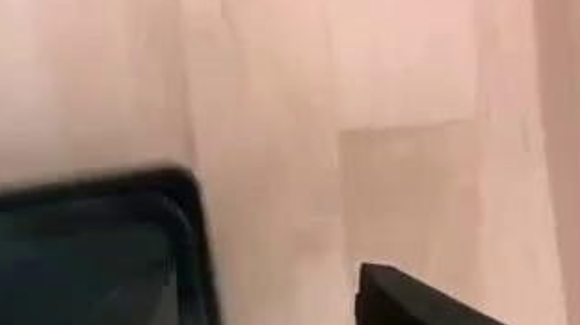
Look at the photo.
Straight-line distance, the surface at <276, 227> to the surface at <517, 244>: 8.4 cm.
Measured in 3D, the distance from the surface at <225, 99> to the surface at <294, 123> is 2.4 cm.
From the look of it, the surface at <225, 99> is 19.2 cm from the camera.
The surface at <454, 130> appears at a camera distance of 20.7 cm.
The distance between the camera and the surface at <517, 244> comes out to 21.7 cm.
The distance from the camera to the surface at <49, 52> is 18.1 cm.
